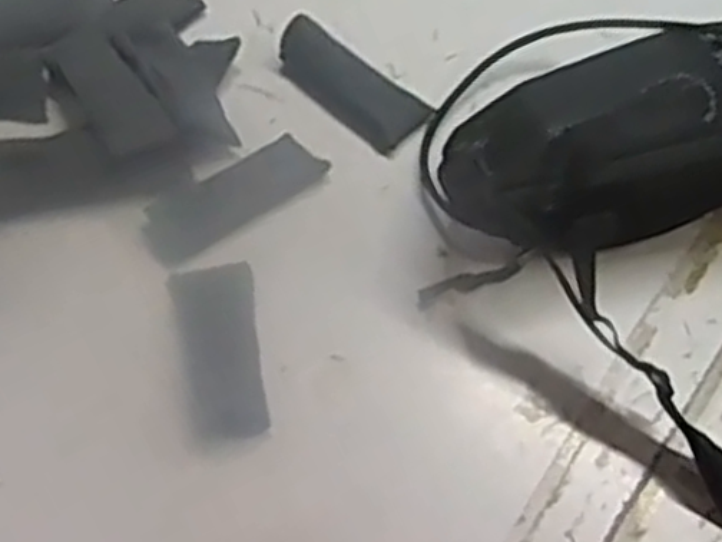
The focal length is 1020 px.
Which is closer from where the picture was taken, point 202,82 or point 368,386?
point 368,386

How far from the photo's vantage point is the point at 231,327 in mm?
585

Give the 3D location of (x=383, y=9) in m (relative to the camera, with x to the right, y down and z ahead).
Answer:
(0.017, -0.181, 0.724)

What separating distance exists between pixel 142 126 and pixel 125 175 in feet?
0.104

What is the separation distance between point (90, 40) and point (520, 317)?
1.055ft

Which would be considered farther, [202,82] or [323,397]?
[202,82]

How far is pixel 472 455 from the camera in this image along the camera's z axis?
0.536m

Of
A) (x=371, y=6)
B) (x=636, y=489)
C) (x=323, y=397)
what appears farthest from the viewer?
(x=371, y=6)

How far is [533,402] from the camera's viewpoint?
54.6 cm

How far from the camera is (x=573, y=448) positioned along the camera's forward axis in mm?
528

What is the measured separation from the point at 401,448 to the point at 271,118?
0.774 ft

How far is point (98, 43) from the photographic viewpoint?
680 millimetres

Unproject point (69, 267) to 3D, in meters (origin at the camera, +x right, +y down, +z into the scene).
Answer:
(-0.160, -0.001, 0.624)

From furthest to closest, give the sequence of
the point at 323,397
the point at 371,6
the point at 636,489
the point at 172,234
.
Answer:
1. the point at 371,6
2. the point at 172,234
3. the point at 323,397
4. the point at 636,489

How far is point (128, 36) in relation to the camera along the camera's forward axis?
2.241ft

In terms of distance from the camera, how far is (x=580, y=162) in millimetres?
539

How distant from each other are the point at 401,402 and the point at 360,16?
29.5 cm

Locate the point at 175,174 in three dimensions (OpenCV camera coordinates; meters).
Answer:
(-0.106, -0.057, 0.642)

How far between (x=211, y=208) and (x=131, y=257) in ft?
0.172

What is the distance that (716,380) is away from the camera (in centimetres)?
53.7

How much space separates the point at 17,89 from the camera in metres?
0.701

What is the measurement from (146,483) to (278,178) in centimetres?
19.7
